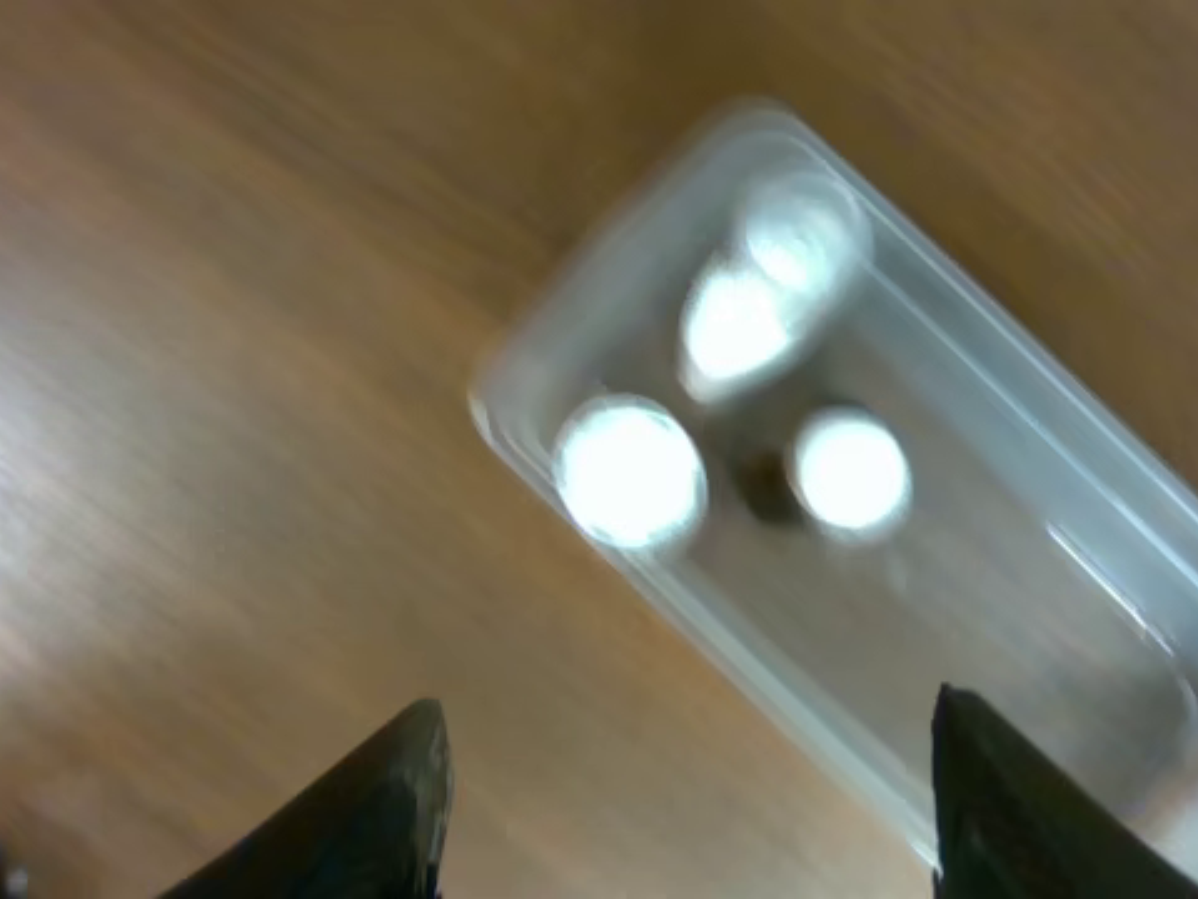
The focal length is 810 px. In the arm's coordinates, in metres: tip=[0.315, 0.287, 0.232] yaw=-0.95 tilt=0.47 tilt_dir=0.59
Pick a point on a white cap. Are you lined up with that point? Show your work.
White cap: pixel (630, 470)
Going straight down, the gripper lands at: (651, 557)
Offset right in the image ≈ -0.006 m
Offset up in the image ≈ 0.033 m
Image right, in the arm's axes = (cos(yaw), sin(yaw)) = (cos(-0.95), sin(-0.95)) = (0.582, -0.813)
Image up, in the arm's axes = (-sin(yaw), cos(yaw)) = (0.813, 0.582)
Move = offset right × image right + offset up × image up = -0.006 × (0.582, -0.813) + 0.033 × (0.813, 0.582) = (0.023, 0.024) m
New position = tip + move = (0.315, 0.287) + (0.023, 0.024) = (0.338, 0.311) m
Distance to move = √(0.023² + 0.024²) = 0.033 m
Lined up (within 0.02 m)? 0.033 ≥ 0.02, so no
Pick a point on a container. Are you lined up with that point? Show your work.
Container: pixel (1061, 590)
Going straight down, the gripper lands at: (651, 557)
Offset right in the image ≈ 0.173 m
Offset up in the image ≈ -0.012 m
Image right, in the arm's axes = (cos(yaw), sin(yaw)) = (cos(-0.95), sin(-0.95)) = (0.582, -0.813)
Image up, in the arm's axes = (-sin(yaw), cos(yaw)) = (0.813, 0.582)
Move = offset right × image right + offset up × image up = 0.173 × (0.582, -0.813) + (-0.012) × (0.813, 0.582) = (0.091, -0.148) m
New position = tip + move = (0.315, 0.287) + (0.091, -0.148) = (0.406, 0.139) m
Distance to move = √(0.091² + (-0.148)²) = 0.174 m
Lined up (within 0.02 m)? 0.174 ≥ 0.02, so no
